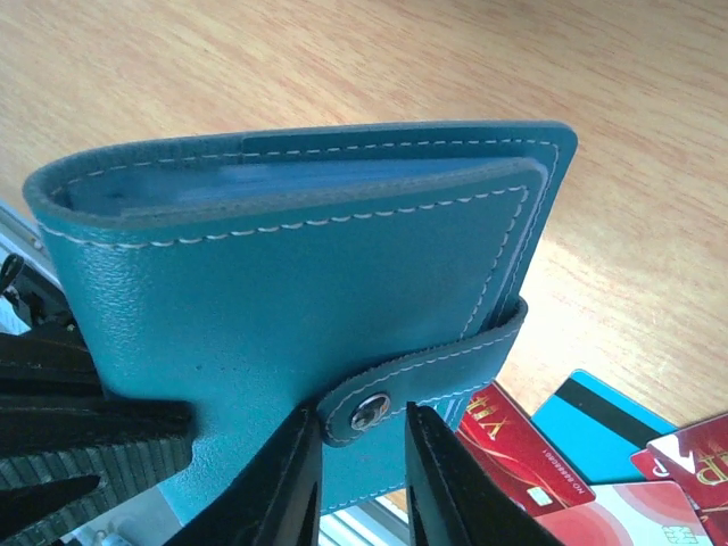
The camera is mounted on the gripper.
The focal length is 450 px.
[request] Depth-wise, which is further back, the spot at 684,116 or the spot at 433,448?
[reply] the spot at 684,116
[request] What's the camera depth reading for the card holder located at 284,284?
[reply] 3 in
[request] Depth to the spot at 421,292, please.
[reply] 3 in
